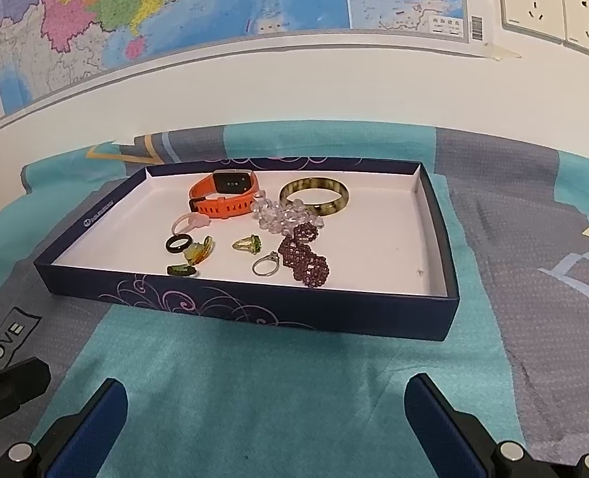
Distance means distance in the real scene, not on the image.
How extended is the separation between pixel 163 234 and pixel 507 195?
337 millimetres

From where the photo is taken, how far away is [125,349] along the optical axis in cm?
18.1

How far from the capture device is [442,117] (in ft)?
1.193

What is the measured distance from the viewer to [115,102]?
1.416 feet

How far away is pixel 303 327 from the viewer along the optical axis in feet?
0.608

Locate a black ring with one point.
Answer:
(177, 243)

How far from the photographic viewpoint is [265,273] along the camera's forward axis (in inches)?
9.08

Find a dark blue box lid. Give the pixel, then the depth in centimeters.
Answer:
(262, 310), 18.4 centimeters

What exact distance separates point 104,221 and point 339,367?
0.264 metres

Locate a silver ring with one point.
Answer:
(265,266)

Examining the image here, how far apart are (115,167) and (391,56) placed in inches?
16.25

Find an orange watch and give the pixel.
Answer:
[226,196]

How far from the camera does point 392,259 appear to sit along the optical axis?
234 mm

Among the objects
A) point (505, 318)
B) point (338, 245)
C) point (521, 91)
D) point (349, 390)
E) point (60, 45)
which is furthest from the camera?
point (60, 45)

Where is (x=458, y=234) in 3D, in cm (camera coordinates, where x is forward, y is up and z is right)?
(25.4, 0.7, 13.3)

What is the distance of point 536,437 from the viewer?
0.366 feet

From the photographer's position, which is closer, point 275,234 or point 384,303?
point 384,303

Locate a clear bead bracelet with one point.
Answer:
[285,218]

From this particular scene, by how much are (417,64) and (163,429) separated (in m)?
0.412

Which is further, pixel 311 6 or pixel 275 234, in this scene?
pixel 311 6

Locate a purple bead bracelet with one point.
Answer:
(307,257)

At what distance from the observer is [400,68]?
1.138ft

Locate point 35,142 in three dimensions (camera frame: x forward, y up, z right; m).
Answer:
(0.493, 0.203, -0.478)
